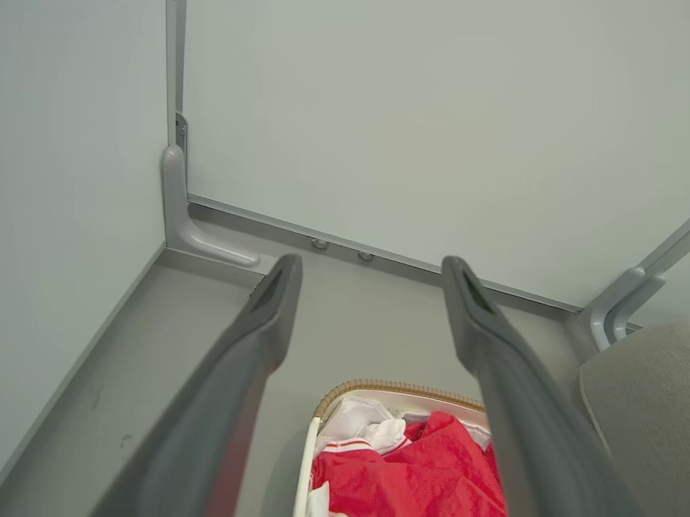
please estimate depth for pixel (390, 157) 59.4cm
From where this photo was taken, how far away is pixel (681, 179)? 57.3cm
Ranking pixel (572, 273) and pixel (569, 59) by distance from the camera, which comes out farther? pixel (572, 273)
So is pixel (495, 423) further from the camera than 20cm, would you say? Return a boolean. false
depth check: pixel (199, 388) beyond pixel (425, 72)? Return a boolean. false
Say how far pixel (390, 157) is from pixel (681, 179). 52.2cm
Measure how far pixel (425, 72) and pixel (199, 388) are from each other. 54.2cm
